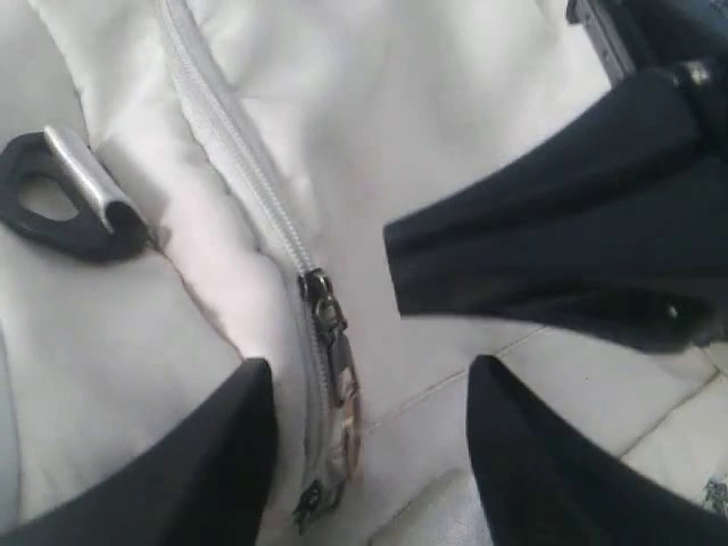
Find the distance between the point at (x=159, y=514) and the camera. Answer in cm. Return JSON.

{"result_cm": 6.5}

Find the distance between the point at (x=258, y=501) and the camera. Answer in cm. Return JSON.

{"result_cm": 10.4}

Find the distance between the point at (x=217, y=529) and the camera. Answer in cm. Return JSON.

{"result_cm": 7.9}

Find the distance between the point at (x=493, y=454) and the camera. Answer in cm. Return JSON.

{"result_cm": 10.0}

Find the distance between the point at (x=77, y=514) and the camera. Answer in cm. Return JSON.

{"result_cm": 6.5}

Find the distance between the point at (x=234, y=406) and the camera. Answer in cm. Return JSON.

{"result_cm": 9.3}

